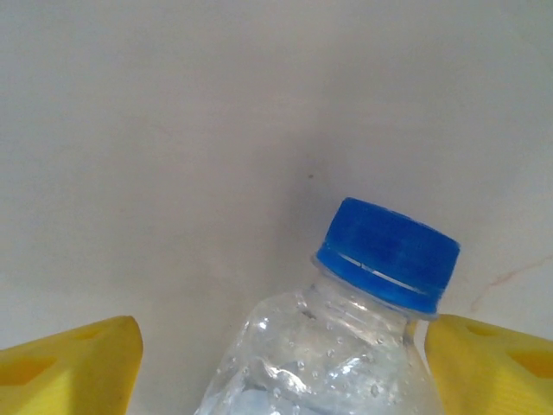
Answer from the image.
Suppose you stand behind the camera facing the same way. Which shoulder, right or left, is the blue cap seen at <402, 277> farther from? Left.
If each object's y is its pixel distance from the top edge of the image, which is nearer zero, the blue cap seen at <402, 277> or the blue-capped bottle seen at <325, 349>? The blue cap.
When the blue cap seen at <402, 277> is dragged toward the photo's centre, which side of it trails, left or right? Right.
